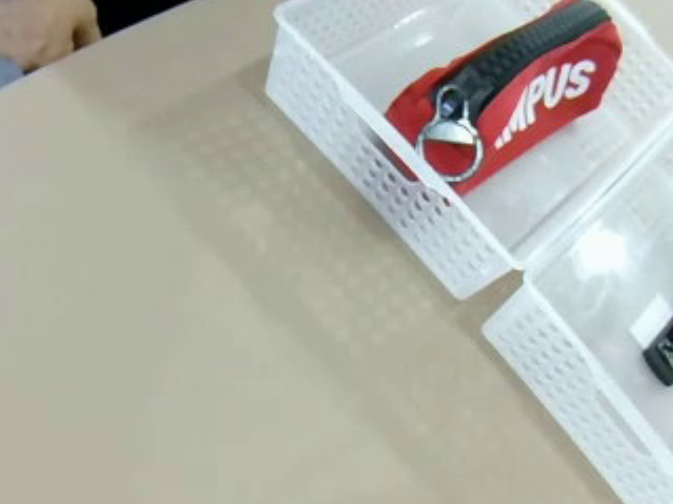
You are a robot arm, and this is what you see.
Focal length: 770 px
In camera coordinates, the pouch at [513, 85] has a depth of 0.471 m.
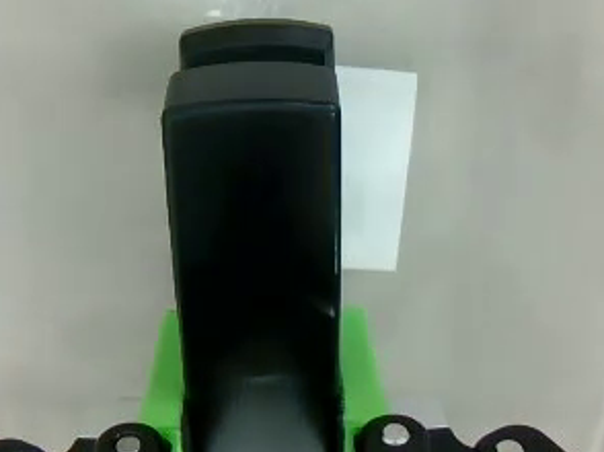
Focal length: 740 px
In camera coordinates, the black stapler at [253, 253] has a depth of 0.111 m.
